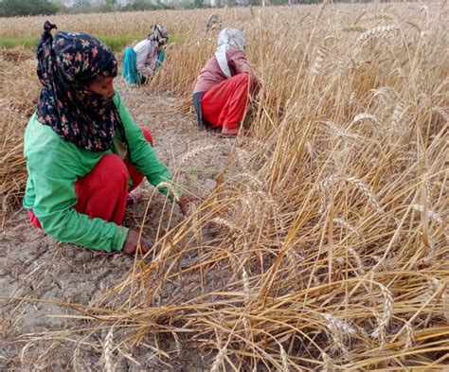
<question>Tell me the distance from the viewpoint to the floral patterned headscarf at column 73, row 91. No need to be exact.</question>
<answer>1.90 m.</answer>
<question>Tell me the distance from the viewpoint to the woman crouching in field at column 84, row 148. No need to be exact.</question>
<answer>1.98 m.</answer>
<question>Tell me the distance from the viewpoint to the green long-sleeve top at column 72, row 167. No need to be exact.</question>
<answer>1.93 m.</answer>
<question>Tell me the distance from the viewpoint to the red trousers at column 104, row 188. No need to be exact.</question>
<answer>2.04 m.</answer>
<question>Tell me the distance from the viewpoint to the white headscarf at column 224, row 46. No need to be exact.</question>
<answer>3.48 m.</answer>
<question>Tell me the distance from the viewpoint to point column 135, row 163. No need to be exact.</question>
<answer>2.28 m.</answer>
